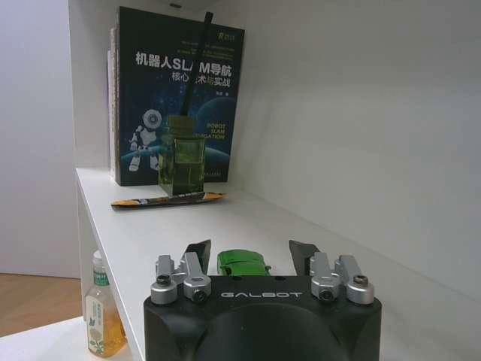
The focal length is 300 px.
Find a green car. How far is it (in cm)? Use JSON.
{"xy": [242, 262], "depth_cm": 22.6}
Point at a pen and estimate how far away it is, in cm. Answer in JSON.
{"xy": [167, 200], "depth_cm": 39.2}
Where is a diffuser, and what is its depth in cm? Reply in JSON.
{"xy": [181, 161], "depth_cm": 41.0}
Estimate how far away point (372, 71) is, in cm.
28.8
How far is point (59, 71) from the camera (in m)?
1.421
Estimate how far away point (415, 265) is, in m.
0.263
